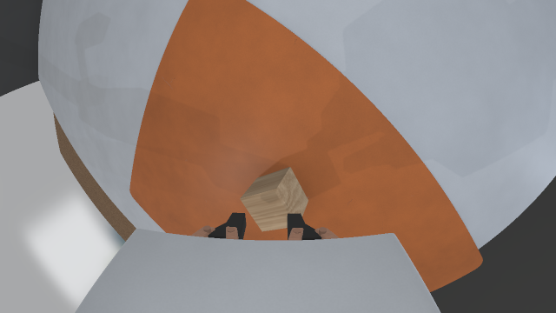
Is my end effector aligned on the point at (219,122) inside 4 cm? No
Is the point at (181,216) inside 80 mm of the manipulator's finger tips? No
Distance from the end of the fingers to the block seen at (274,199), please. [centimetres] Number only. 1.5
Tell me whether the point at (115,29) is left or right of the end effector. left
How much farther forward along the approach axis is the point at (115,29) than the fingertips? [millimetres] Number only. 95
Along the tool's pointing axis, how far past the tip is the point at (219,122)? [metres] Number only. 0.057
